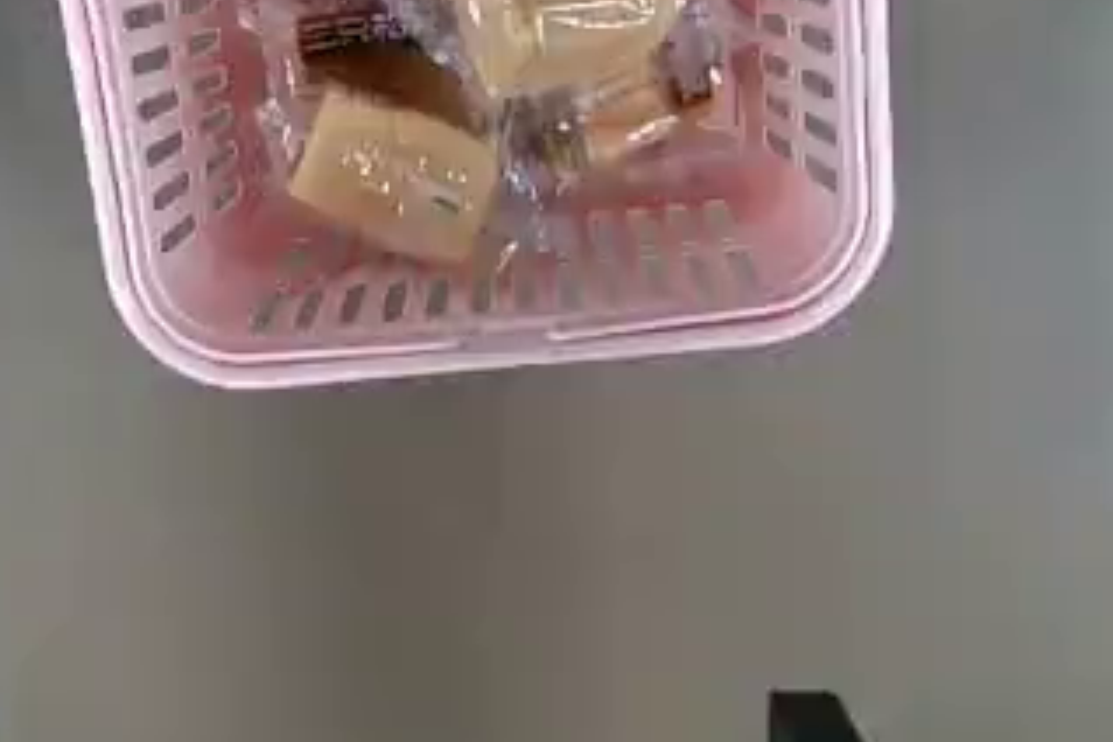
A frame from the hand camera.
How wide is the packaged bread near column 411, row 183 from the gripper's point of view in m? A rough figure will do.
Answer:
approximately 0.07 m
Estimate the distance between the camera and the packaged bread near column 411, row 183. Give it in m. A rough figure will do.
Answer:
approximately 0.50 m
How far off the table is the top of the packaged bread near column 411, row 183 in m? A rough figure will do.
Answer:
approximately 0.12 m
